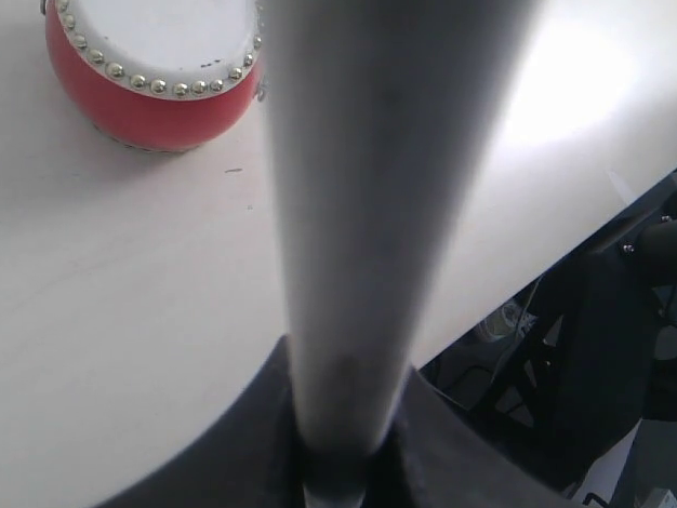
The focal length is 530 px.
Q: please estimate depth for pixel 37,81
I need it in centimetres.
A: about 37.9 cm
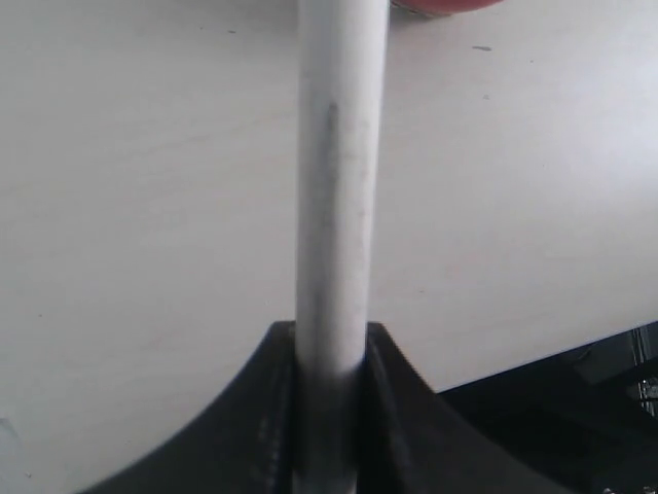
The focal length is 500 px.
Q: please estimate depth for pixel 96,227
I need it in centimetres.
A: about 28.8 cm
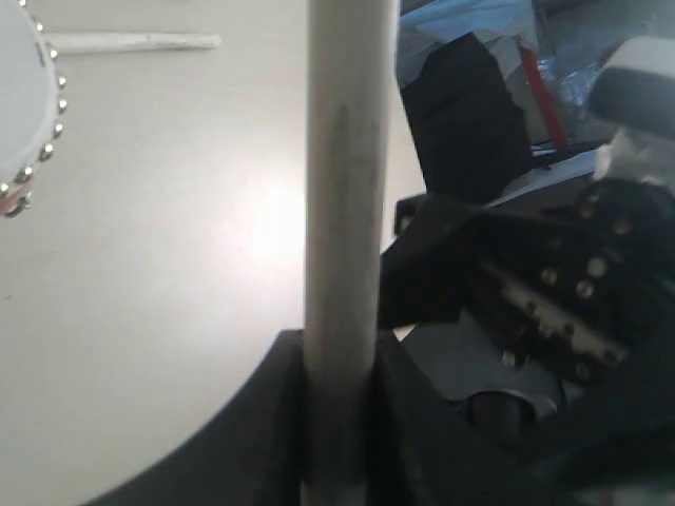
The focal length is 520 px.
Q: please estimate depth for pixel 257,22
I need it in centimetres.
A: about 58.6 cm
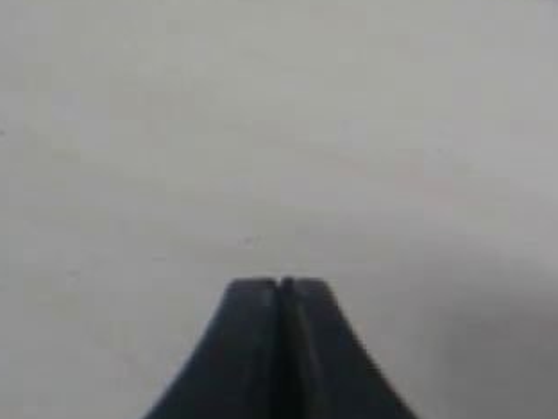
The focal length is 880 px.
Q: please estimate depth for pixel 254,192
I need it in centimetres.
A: about 40.5 cm
